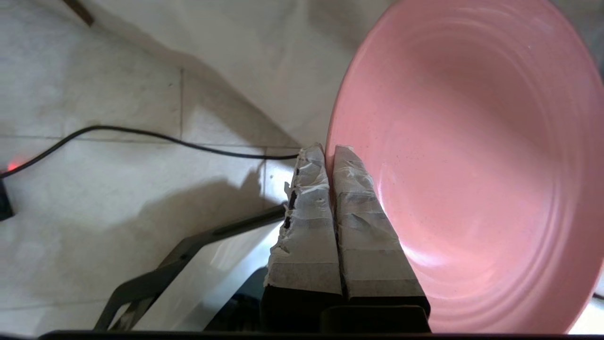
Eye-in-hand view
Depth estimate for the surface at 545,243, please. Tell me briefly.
19.4 centimetres.
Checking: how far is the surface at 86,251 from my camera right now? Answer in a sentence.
That's 61.6 centimetres.
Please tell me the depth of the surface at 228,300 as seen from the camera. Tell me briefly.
Around 47.9 centimetres.
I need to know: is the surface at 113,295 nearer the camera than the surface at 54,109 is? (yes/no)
Yes.
